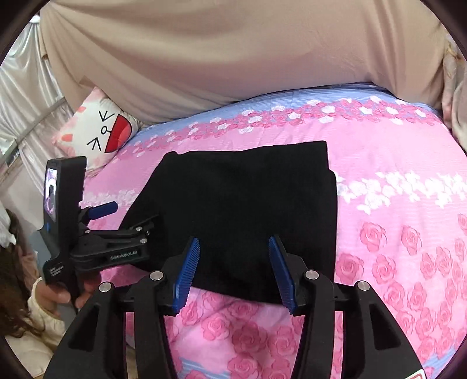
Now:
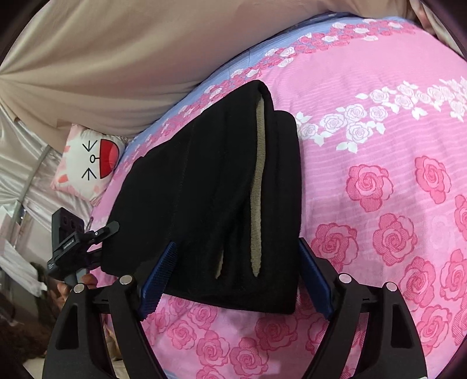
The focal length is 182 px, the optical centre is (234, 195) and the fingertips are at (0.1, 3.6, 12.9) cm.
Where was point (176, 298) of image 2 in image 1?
[212, 293]
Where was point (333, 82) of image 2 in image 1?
[362, 156]
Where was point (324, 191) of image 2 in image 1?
[346, 233]
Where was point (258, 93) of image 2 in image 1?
[325, 154]
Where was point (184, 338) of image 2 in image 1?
[218, 330]
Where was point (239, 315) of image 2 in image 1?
[278, 308]
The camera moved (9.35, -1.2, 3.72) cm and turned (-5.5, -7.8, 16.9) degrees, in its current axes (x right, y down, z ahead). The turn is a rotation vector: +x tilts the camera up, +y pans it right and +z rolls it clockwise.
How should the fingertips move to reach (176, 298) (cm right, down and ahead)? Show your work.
Same point in image 1: (212, 293)
Lens distortion: too large to triangulate
Estimated depth ≈ 15.7 cm
Right of the camera ≈ -6.0 cm
Down from the camera ≈ 10.5 cm
Offset = (right, down, depth) - fingertips = (-6.0, 10.5, 15.7) - (0.1, 3.6, 12.9) = (-6.1, 6.9, 2.8) cm
Between the fingers? no
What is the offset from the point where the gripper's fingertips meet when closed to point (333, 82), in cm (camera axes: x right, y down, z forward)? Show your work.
Same point in image 1: (362, 156)
Lens distortion: too large to triangulate
Estimated depth ≈ 17.4 cm
Right of the camera ≈ 12.7 cm
Down from the camera ≈ -14.6 cm
Offset = (right, down, depth) - fingertips = (12.7, -14.6, 17.4) - (0.1, 3.6, 12.9) = (12.6, -18.2, 4.5) cm
Between the fingers? no
